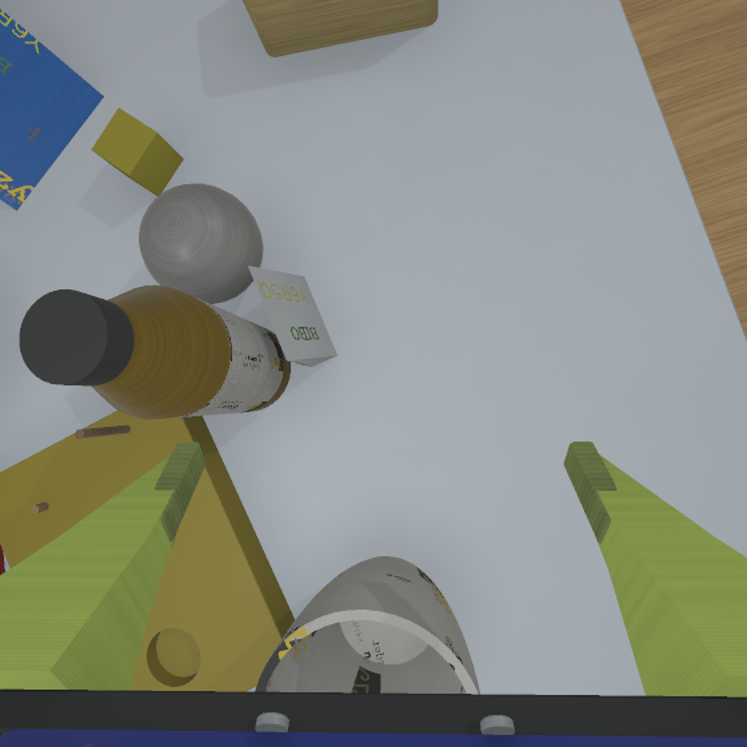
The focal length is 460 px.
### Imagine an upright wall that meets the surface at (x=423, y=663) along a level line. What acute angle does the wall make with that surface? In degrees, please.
About 15°

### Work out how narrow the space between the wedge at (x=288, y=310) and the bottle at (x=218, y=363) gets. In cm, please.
About 1.0 cm

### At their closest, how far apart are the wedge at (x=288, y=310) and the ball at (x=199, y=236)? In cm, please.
About 0.5 cm

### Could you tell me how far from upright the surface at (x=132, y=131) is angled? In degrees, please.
About 90°

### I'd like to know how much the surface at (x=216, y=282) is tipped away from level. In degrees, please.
About 64°

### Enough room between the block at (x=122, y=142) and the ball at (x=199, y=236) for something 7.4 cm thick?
No

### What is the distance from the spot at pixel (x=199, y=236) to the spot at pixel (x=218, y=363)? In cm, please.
About 8.3 cm

